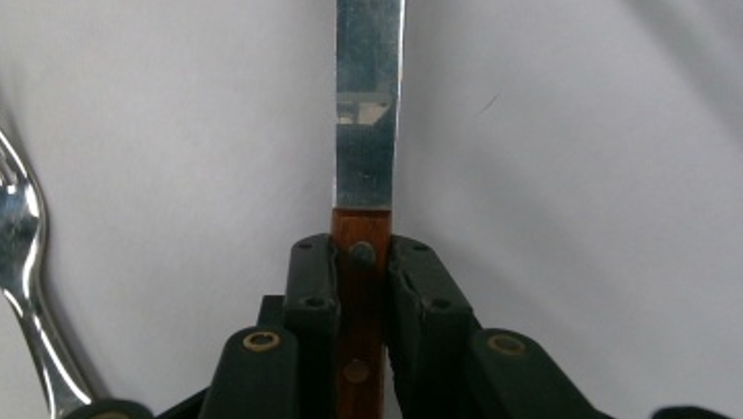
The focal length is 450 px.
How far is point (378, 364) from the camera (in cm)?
9.3
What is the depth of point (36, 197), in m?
0.120
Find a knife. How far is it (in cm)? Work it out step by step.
Location: (370, 25)
Edge pixels: (334, 236), (389, 238)
Apparent size = √((389 - 334)² + (238 - 236)²) = 55 px
Actual size ≈ 1.1 cm
Distance = focal length · actual size / apparent size = 450 · 1.1 / 55 = 9.0 cm
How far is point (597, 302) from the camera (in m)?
0.122
